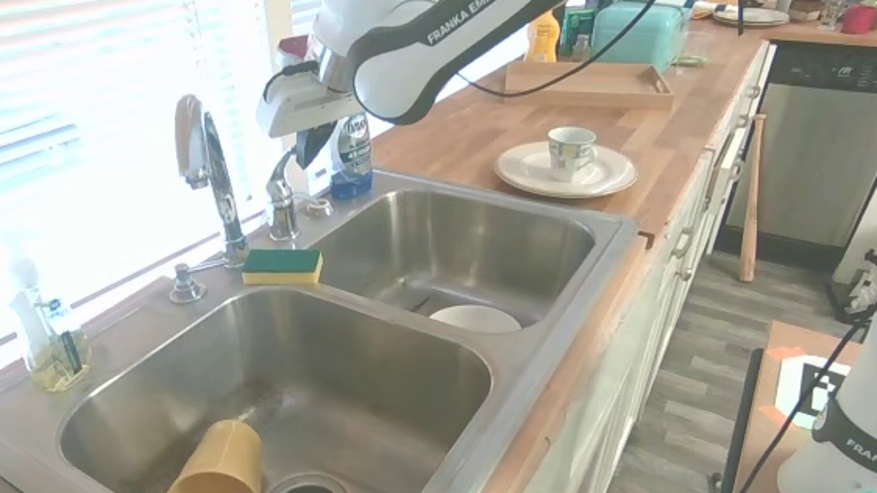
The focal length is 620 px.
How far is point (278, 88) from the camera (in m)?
0.71
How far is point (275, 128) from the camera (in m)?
0.75
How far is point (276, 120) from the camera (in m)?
0.74
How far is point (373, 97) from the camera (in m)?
0.61
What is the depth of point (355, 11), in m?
0.66
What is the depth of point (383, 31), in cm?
59.3
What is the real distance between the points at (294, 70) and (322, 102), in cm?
6.9
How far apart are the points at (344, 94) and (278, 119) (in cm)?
8.8
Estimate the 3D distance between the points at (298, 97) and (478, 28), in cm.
26.0
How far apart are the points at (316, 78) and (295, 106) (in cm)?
4.1
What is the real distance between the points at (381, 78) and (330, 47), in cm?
13.3
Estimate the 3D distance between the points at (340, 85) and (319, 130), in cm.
10.7
